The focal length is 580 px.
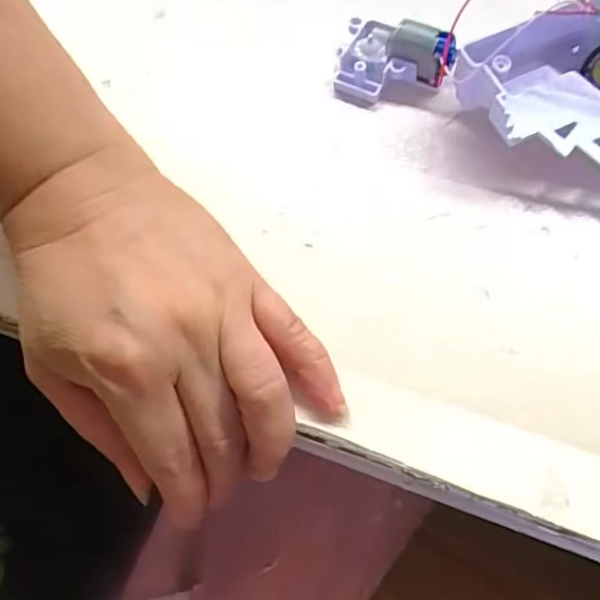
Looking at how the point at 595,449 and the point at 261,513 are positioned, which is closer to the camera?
the point at 595,449

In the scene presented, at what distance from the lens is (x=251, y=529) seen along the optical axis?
0.865m

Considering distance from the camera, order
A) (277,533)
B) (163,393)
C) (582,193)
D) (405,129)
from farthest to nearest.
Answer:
1. (277,533)
2. (405,129)
3. (582,193)
4. (163,393)

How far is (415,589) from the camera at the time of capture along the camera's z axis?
0.978 ft

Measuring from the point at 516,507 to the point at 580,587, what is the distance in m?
0.111

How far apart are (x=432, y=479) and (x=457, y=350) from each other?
1.87 inches

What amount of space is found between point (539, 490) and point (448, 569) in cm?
13.7

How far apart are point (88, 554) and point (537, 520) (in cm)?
31.6

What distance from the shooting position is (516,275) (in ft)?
0.723

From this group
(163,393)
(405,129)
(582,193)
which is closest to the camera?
(163,393)

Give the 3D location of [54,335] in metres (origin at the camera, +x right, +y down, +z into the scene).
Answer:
(-0.077, 0.012, 0.185)

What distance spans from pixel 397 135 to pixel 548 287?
96 millimetres

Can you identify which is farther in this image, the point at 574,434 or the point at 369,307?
the point at 369,307

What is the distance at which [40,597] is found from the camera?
377 mm

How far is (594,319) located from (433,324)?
0.059m

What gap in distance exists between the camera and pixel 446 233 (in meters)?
0.233

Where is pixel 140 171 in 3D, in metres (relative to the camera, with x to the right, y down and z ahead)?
(-0.057, -0.045, 0.216)

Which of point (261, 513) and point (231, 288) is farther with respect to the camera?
point (261, 513)

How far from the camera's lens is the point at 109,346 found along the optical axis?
0.585 ft

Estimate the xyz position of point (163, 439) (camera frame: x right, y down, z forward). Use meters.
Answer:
(-0.045, 0.046, 0.189)

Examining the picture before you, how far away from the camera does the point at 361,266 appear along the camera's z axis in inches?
9.07

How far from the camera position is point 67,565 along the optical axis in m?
0.381

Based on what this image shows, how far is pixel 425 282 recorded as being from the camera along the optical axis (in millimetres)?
225
